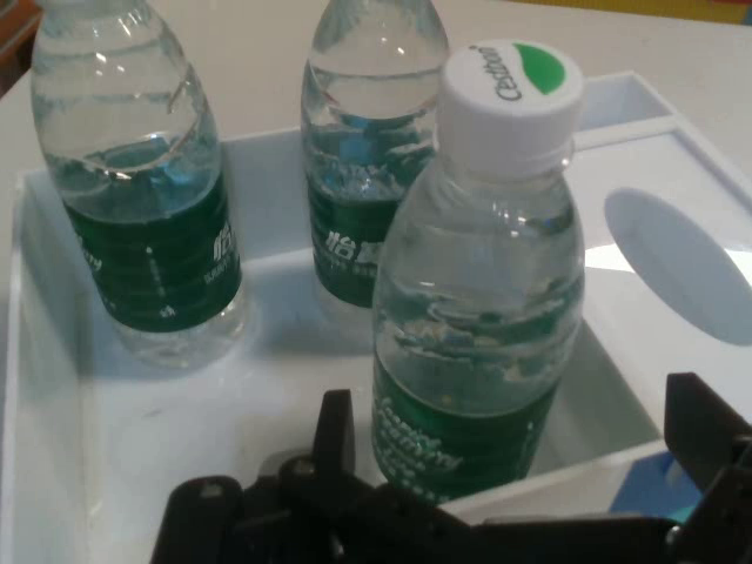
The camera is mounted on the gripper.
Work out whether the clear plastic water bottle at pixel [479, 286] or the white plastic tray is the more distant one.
the white plastic tray
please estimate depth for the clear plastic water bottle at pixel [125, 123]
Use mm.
236 mm
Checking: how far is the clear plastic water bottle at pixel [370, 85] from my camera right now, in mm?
241 mm
